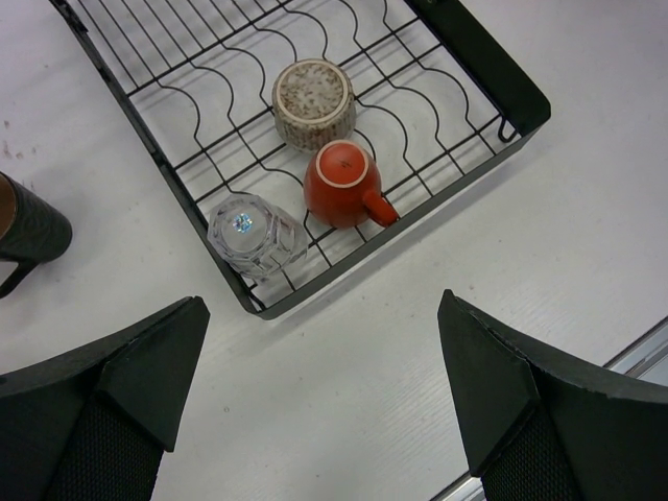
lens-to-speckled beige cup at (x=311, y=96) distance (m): 0.324
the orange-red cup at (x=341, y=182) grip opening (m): 0.063
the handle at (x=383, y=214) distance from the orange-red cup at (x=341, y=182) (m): 0.041
